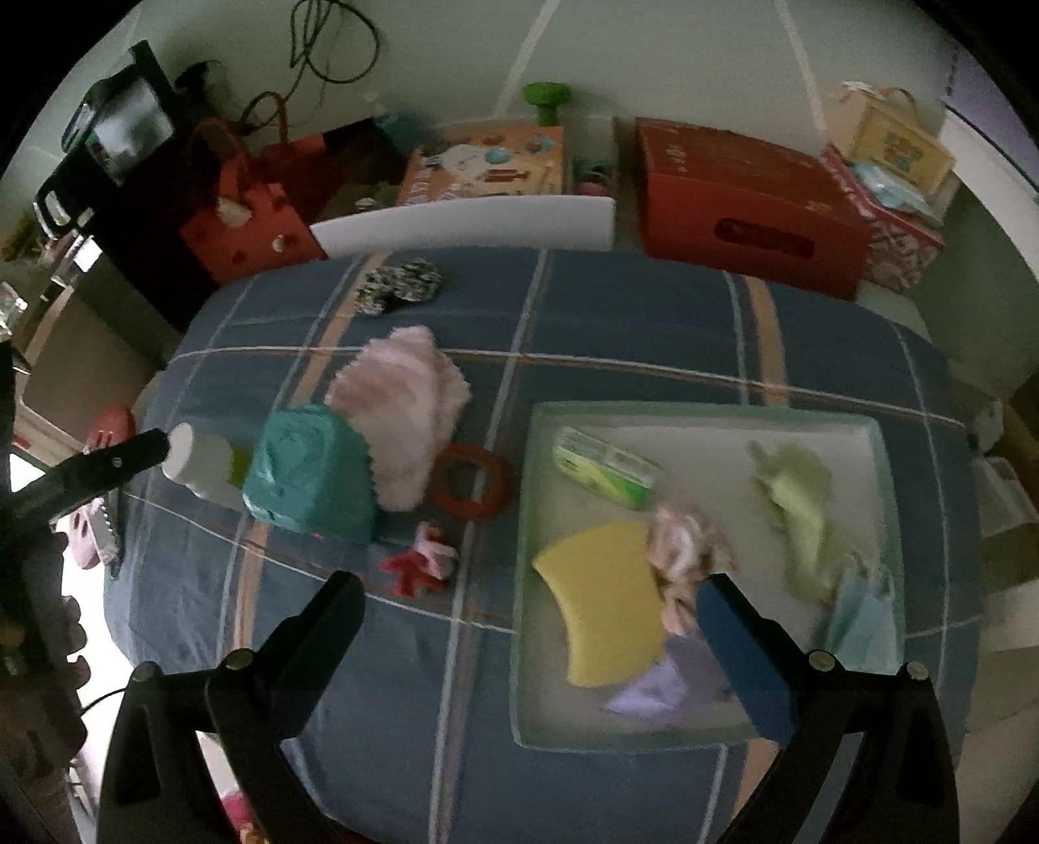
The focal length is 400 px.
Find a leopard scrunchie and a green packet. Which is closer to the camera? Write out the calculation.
Leopard scrunchie: at (400, 286), depth ≈ 35.4 cm
Green packet: at (604, 466), depth ≈ 23.7 cm
Compare the depths: 23.7 < 35.4
Closer to the camera: green packet
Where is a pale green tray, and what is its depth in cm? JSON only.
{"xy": [708, 413], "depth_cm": 27.1}
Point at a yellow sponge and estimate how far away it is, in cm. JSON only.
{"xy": [608, 601], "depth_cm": 22.4}
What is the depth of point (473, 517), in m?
0.284
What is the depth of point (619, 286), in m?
0.358
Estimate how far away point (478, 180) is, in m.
0.433
